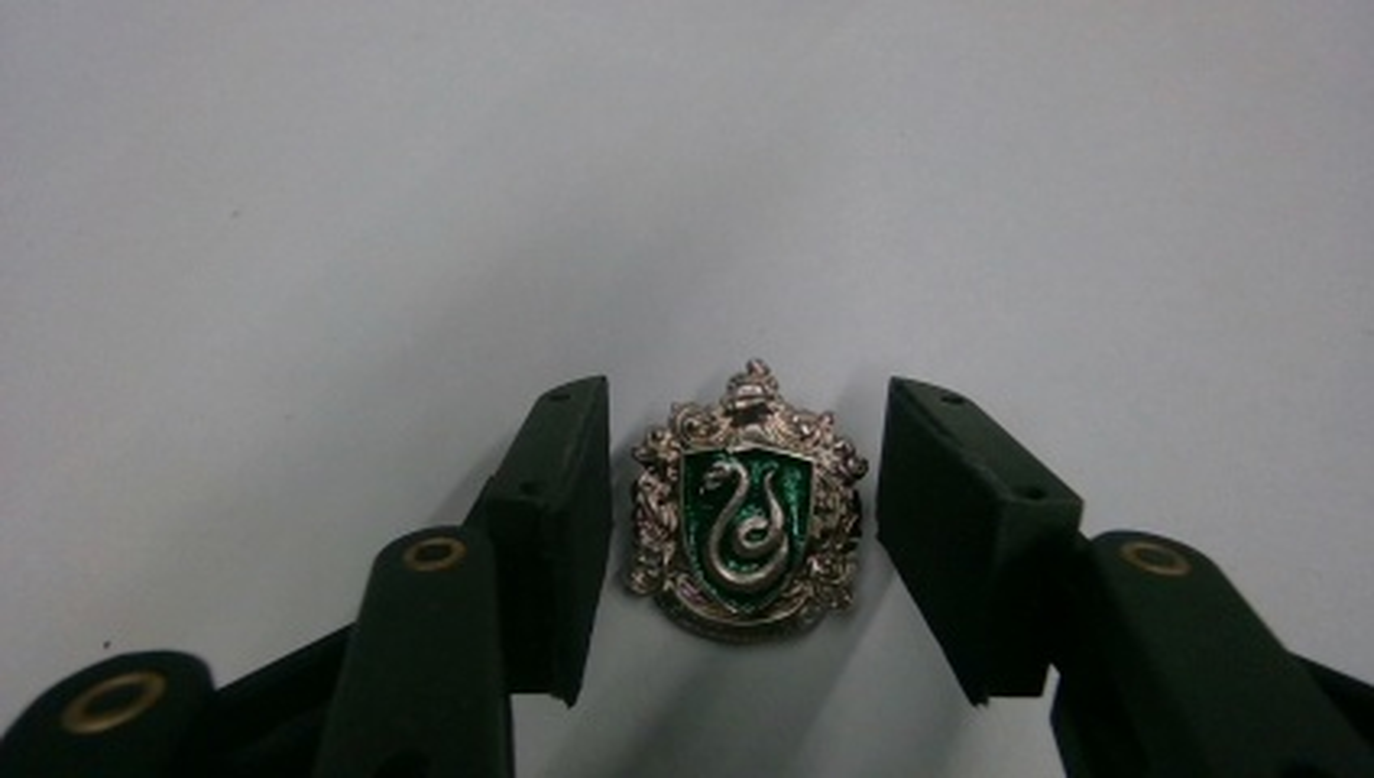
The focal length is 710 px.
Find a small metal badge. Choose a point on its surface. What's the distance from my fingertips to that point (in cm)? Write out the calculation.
Where the fingertips would meet: at (747, 436), depth ≈ 11.4 cm
Small metal badge: at (746, 500), depth ≈ 8.9 cm
Ahead = object depth − fingertip depth = 8.9 − 11.4 = -2.5 cm
Right of the fingertips ≈ -0.2 cm
Down from the fingertips ≈ 0.7 cm
Total distance = √(ahead² + right² + down²) = √((-2.5)² + (-0.2)² + 0.7²) = 2.6 cm
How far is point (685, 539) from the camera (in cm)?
8.9
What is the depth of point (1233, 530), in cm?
11.6
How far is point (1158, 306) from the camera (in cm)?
13.1
